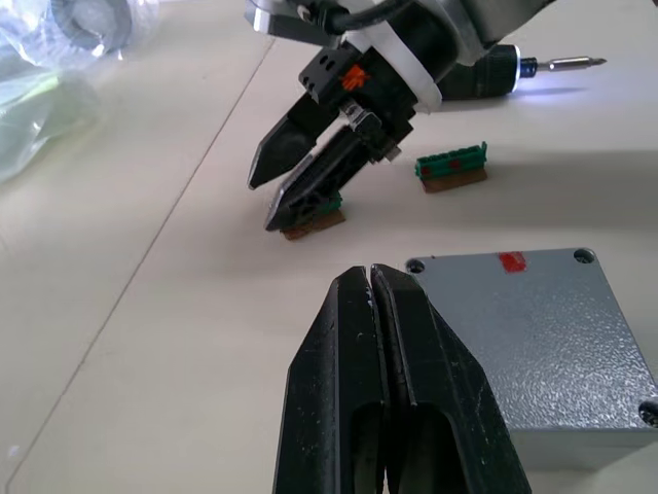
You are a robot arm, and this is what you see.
**Question:** What's the depth of the electric screwdriver located at (535, 71) in this frame in centimetres?
**Answer:** 31.6 cm

**Question:** What's the depth of the point at (503, 183) in this frame in centimetres?
**Answer:** 27.3 cm

**Question:** What's the depth of the point at (315, 230) in this frame in centimetres?
**Answer:** 27.0 cm

**Question:** What's the depth of the point at (519, 291) in this frame in centimetres?
**Answer:** 16.1 cm

